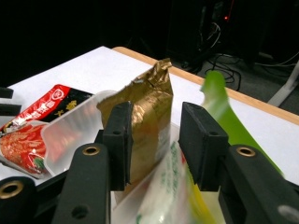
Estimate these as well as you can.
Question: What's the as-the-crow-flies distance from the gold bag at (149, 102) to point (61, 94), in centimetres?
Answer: about 33.3 centimetres

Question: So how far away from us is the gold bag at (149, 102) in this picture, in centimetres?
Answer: about 14.7 centimetres

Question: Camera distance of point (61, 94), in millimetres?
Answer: about 421 millimetres

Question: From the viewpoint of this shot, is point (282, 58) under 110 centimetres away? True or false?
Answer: false

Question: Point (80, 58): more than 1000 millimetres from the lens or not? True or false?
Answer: false

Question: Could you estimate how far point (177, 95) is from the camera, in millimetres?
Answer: about 455 millimetres

